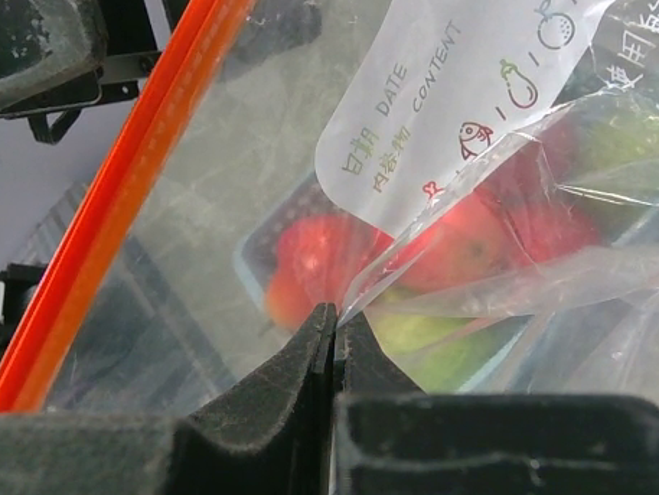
Operator: What's the depth to the spot at [528, 331]? Reply in plain English.
Robot: It's roughly 7.4 inches from the lens.
Operator: Could you estimate how far the spot at [80, 186] is from the camera? Reply in plain English.
Robot: Somewhere near 29.5 inches.
Operator: Is the spot at [394, 78] nearer to the camera than the spot at [651, 476], or the other way round? Reply in plain English.
Robot: The nearer one is the spot at [651, 476].
